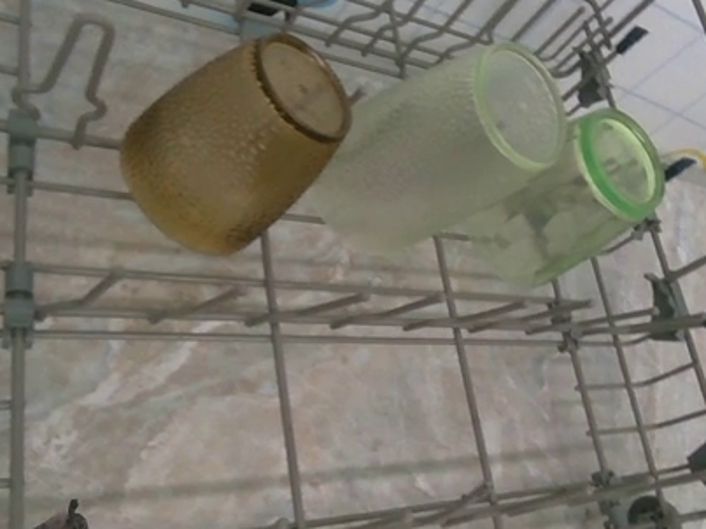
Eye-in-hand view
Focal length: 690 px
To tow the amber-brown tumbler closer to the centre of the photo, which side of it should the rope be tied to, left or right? Right.
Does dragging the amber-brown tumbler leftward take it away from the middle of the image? Yes.
